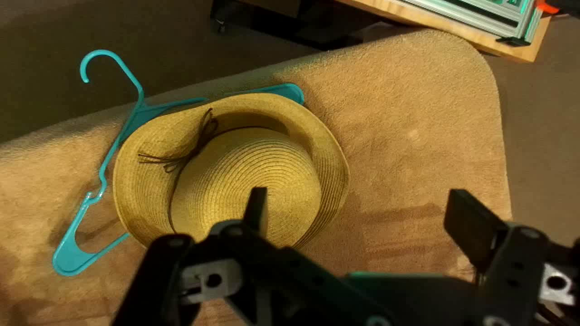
[INFO] the tan-covered table seen at x=408, y=136 or the tan straw hat seen at x=244, y=176 farther away: tan-covered table
[INFO] camera-to-spot at pixel x=385, y=135 distance (cm): 55
[INFO] depth reading for the spot at pixel x=331, y=57 (cm): 51
[INFO] range to the spot at pixel x=65, y=79 (cm): 114
